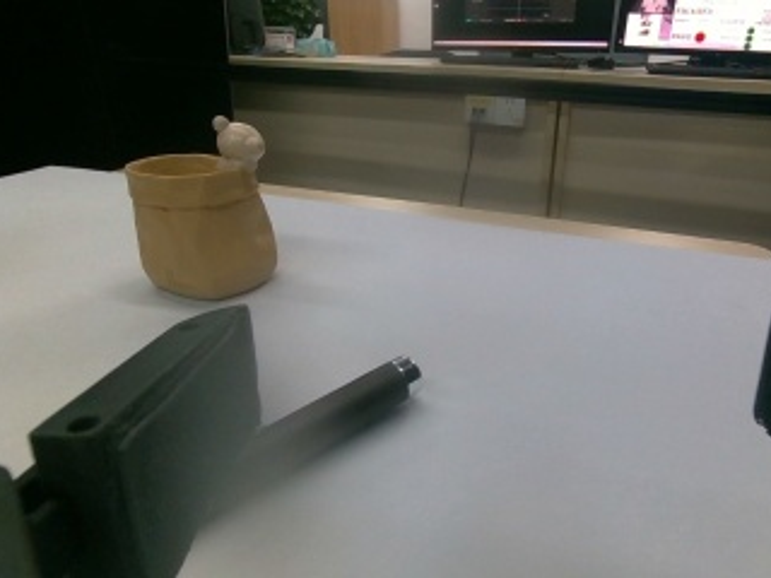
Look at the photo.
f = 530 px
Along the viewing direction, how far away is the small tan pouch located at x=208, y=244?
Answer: 311 mm
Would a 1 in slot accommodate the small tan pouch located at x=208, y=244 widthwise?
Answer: no
